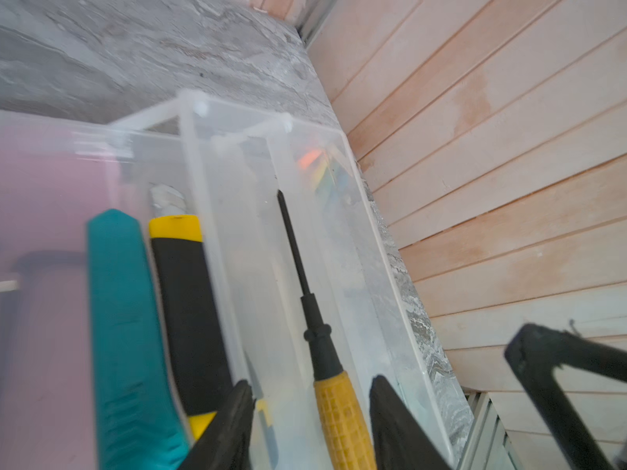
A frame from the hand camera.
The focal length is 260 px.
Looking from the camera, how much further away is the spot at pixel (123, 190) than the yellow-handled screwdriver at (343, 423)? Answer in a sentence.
The distance from the camera to the spot at pixel (123, 190) minus the distance to the yellow-handled screwdriver at (343, 423) comes out to 2.6 cm.
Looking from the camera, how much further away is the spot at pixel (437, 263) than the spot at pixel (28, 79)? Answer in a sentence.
The distance from the camera to the spot at pixel (437, 263) minus the distance to the spot at pixel (28, 79) comes out to 27.9 cm.
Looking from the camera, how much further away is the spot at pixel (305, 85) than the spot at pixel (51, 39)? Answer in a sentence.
The distance from the camera to the spot at pixel (305, 85) minus the distance to the spot at pixel (51, 39) comes out to 21.7 cm.
